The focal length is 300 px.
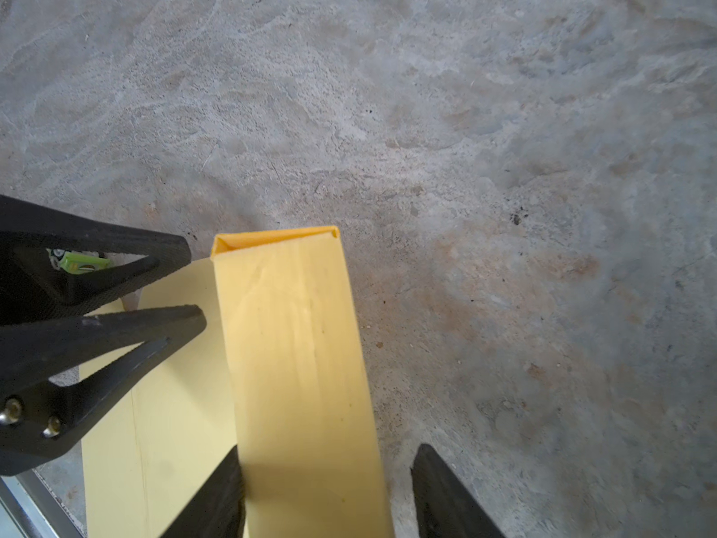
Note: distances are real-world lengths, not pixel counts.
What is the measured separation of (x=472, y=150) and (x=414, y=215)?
0.176ft

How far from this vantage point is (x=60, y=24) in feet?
0.80

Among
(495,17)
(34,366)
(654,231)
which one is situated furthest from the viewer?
(495,17)

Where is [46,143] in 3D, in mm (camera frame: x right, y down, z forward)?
(-253, -96, 224)

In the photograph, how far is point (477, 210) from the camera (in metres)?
0.20

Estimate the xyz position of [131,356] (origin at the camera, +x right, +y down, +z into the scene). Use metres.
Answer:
(-0.092, 0.033, 0.110)

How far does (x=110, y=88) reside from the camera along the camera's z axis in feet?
0.76

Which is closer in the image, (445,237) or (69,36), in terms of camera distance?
(445,237)

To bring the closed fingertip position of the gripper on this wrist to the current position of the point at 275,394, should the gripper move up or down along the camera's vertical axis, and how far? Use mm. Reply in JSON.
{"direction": "up", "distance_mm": 24}

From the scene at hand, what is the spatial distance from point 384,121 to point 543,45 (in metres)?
0.11

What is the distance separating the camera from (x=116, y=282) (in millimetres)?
130

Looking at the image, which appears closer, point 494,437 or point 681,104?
point 494,437

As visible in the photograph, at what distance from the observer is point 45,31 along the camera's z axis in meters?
0.24

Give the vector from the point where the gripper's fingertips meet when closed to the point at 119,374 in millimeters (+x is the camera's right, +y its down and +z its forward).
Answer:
(-83, -18, 18)

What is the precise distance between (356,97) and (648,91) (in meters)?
0.17

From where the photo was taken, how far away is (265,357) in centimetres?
8.3

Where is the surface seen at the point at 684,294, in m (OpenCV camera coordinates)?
(0.177, 0.014, 0.187)

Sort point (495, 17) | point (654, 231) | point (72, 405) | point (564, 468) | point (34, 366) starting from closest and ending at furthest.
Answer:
point (34, 366) < point (72, 405) < point (564, 468) < point (654, 231) < point (495, 17)

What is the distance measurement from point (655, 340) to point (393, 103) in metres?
0.20

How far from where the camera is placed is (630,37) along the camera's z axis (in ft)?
0.71

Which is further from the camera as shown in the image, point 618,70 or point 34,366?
point 618,70

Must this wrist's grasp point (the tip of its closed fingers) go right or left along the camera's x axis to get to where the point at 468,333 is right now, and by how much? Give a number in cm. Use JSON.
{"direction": "right", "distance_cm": 7.6}

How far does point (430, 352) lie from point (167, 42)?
293 millimetres

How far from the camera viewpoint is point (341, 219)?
0.20 m

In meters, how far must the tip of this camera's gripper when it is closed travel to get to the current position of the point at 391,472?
0.10

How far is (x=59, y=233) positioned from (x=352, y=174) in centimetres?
15.7

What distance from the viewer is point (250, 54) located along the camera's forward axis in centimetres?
22.9
